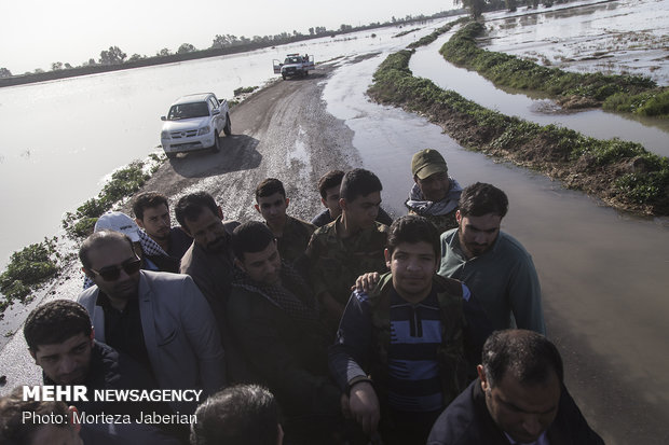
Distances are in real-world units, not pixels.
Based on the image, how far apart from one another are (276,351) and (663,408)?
3.78 metres

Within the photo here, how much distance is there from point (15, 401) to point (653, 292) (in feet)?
22.1

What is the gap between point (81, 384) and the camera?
88.9 inches

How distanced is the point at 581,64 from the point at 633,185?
21.7m

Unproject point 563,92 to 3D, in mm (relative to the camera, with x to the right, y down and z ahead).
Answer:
(10453, -5952, 18375)

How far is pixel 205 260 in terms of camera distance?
11.2 ft

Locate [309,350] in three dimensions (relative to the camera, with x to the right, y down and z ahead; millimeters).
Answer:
(-183, 928, 2914)

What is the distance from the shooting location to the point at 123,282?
8.71ft

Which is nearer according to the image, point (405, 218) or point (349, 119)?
point (405, 218)

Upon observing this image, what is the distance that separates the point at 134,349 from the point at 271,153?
12331 mm

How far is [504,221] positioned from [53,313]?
7.52 metres

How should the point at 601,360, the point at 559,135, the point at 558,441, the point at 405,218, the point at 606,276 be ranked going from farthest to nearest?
the point at 559,135
the point at 606,276
the point at 601,360
the point at 405,218
the point at 558,441

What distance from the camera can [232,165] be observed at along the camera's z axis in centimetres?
1361

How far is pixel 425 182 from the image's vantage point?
400 centimetres

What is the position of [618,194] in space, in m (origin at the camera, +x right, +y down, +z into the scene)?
(5.69, -0.56, 8.06)

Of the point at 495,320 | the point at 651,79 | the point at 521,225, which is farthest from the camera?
the point at 651,79

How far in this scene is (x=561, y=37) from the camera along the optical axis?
41.6 metres

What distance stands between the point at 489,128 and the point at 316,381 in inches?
504

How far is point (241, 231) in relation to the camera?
282cm

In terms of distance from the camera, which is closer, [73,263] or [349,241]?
[349,241]

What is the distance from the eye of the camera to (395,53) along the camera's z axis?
4619cm

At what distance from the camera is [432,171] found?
12.9ft

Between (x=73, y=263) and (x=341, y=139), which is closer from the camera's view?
(x=73, y=263)
